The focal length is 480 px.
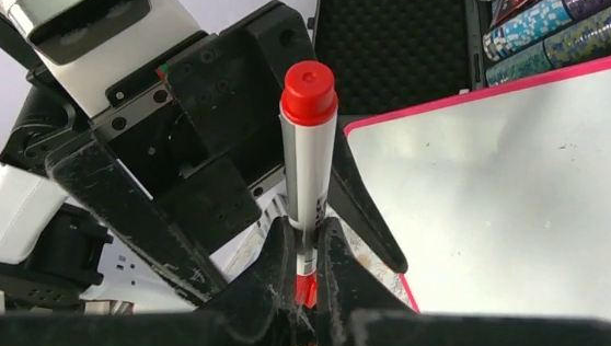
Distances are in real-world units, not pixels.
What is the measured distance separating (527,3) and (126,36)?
0.502m

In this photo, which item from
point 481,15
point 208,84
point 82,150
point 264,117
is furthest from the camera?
point 481,15

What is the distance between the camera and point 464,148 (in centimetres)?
33.7

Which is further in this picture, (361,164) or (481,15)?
(481,15)

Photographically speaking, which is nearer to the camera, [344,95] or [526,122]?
[526,122]

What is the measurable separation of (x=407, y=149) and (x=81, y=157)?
0.263 meters

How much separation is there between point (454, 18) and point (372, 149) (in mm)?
322

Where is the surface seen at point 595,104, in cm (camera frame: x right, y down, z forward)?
(16.0, -3.8, 25.7)

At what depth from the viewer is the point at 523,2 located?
542 mm

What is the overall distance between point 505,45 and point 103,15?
48.3 centimetres

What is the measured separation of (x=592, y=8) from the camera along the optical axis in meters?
0.467

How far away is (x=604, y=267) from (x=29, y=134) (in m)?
0.371

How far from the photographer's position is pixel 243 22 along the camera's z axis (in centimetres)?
19.5

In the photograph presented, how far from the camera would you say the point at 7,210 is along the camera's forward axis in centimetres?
37.8

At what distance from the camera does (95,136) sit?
182mm

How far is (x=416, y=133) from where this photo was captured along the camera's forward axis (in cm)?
36.4

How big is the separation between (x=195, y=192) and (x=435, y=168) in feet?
0.707

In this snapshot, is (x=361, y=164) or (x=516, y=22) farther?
(x=516, y=22)

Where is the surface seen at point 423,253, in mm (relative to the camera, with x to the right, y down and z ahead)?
(106, 72, 427)

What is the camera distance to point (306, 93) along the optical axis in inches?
3.44

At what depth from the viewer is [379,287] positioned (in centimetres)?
8.7

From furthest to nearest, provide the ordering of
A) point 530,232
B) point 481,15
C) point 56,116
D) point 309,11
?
1. point 309,11
2. point 481,15
3. point 530,232
4. point 56,116

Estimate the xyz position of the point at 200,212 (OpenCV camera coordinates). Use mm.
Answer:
(-48, 18, 219)
